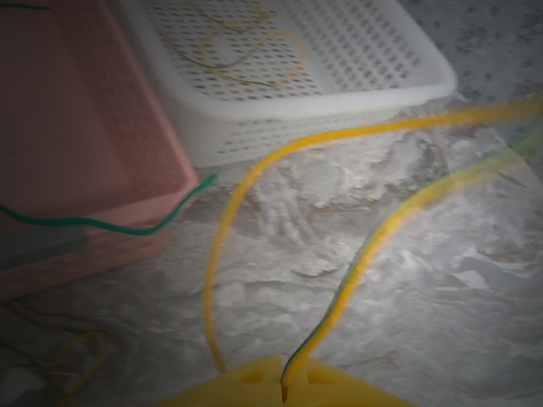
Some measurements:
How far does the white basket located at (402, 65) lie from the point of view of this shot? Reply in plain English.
The camera is 40 centimetres from the white basket located at (402, 65).
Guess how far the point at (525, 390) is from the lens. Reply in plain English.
33 centimetres or so.
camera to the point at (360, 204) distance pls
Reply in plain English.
Close to 39 centimetres.
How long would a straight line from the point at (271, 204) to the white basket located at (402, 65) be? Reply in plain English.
Straight line: 18 centimetres.
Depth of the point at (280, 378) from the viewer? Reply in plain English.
Approximately 8 centimetres.
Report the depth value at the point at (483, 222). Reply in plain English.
Looks like 44 centimetres.
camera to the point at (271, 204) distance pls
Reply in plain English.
I'd say 35 centimetres.
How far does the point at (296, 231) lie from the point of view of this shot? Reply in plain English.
That's 35 centimetres.
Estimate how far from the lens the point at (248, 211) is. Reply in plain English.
The point at (248, 211) sits about 34 centimetres away.
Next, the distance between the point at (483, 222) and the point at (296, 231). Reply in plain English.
Approximately 22 centimetres.
